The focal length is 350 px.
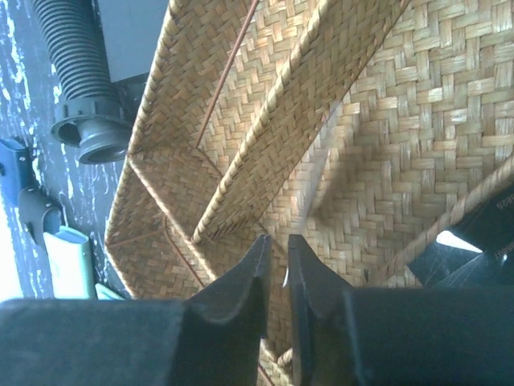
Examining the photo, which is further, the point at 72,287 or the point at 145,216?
the point at 72,287

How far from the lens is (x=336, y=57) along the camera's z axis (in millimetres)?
158

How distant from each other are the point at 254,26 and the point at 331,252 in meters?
0.151

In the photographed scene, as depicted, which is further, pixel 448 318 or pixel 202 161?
pixel 202 161

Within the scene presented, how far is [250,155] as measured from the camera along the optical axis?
7.06 inches

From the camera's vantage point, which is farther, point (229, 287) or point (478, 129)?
point (478, 129)

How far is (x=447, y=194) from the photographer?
16.2 centimetres

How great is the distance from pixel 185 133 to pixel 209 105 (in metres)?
0.030

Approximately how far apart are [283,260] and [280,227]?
2.3 cm

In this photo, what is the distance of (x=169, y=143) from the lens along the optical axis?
26.8 centimetres

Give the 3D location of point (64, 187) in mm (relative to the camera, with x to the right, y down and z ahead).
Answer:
(-268, -8, 506)

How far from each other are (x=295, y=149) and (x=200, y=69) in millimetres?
86

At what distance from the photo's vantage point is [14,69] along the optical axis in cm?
54.7

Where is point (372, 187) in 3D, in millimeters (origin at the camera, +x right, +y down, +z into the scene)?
(64, -3, 189)

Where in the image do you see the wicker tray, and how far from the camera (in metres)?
[465, 96], 0.149 metres

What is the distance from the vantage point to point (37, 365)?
3.1 cm

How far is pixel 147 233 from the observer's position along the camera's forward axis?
0.326 meters

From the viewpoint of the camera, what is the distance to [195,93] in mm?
247
